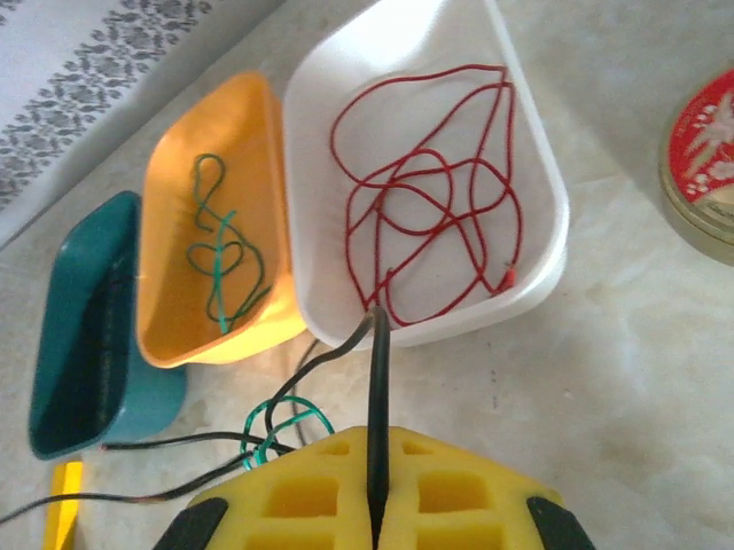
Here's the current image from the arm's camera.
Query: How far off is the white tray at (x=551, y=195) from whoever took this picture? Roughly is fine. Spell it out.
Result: twenty-one centimetres
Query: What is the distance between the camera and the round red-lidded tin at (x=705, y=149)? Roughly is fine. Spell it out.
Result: twenty centimetres
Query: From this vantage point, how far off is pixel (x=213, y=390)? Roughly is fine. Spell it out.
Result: thirty-nine centimetres
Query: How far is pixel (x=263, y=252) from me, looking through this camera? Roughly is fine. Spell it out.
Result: forty centimetres
